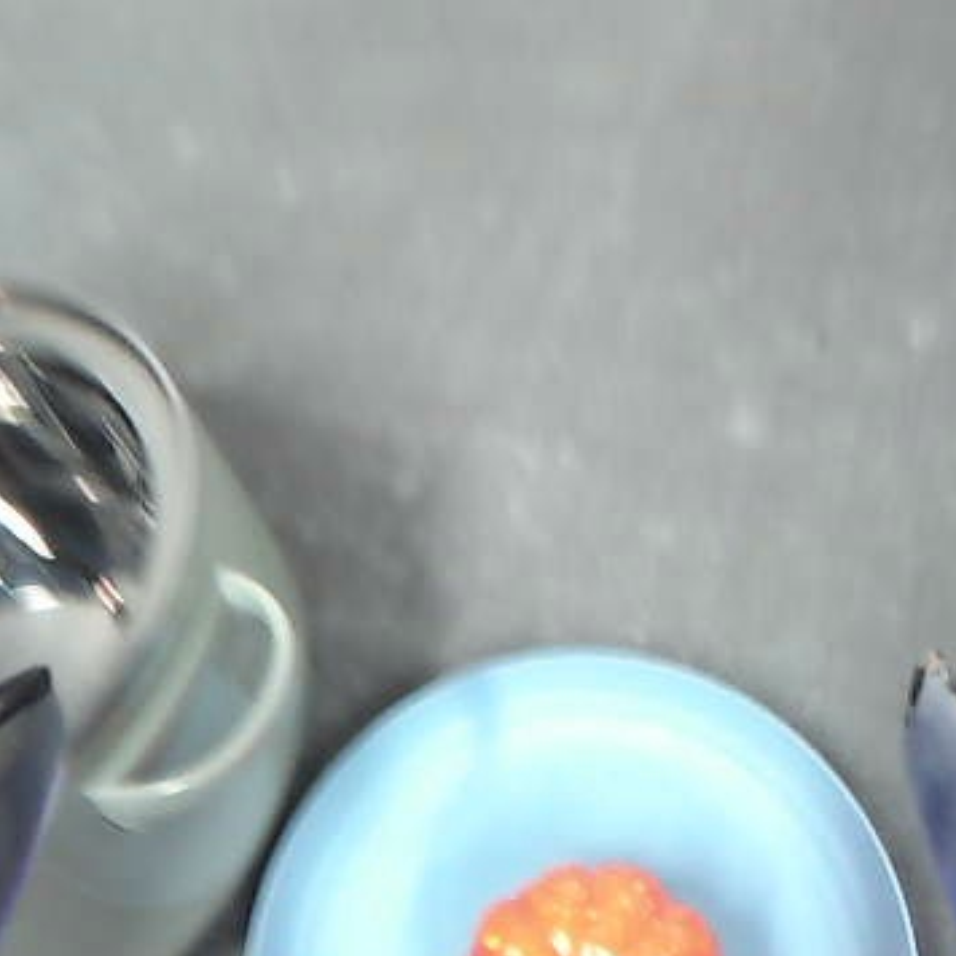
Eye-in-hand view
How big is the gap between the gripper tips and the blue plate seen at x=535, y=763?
around 11.8 inches
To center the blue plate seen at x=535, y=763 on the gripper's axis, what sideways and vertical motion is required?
right: 0.7 inches, down: 7.0 inches
